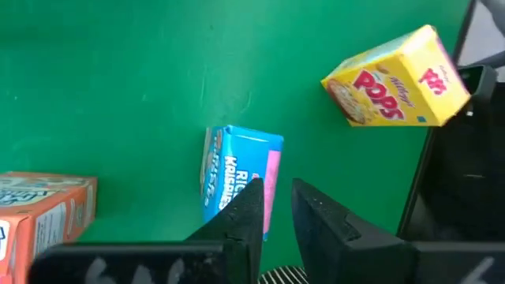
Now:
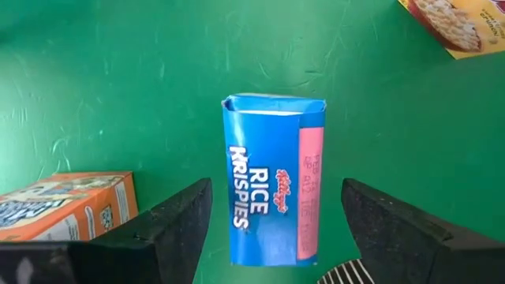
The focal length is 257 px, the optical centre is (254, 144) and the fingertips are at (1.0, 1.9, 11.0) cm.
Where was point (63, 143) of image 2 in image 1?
[29, 145]
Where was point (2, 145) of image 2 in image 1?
out of view
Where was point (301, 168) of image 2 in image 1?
[266, 174]
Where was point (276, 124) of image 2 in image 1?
[255, 145]
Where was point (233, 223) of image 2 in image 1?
[218, 207]
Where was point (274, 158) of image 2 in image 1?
[252, 165]
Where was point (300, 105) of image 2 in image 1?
[268, 136]
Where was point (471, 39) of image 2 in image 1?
[359, 116]
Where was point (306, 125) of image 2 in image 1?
[272, 149]
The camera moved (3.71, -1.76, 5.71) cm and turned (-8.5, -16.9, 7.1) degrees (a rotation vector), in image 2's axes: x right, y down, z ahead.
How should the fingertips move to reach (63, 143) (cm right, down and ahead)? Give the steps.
In image 1: (29, 145)
Lens distortion: small
Corrected for the turn = (29, 145) rotated by (8.5, 16.9, -7.1) degrees = (137, 129)
Disparity in x = 137 - 63 = 74 px
Pixels from centre = 137 - 254 = -117 px
Depth = (focal length × move right - pixels from centre × move ahead) / disparity = (257 × 3.71 - (-117) × 5.71) / 74 = (953.47 - (-668.07)) / 74 = 1621.54 / 74 = 21.9 cm
Right of the camera ≈ -16.6 cm
Down from the camera ≈ -0.1 cm
From the fingertips = (right, down, depth) - fingertips = (-16.6, -0.1, 21.9) - (1.0, 1.9, 11.0) = (-17.6, -2.0, 10.9) cm
Would closing now pinch that exact spot? no
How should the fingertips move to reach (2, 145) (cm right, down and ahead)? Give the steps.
In image 1: out of view, so can't triangulate
Depth by eye ≈ 21.8 cm
Right of the camera ≈ -21.7 cm
Down from the camera ≈ 0.1 cm
From the fingertips = (right, down, depth) - fingertips = (-21.7, 0.1, 21.8) - (1.0, 1.9, 11.0) = (-22.7, -1.8, 10.8) cm
Would closing now pinch that exact spot? no
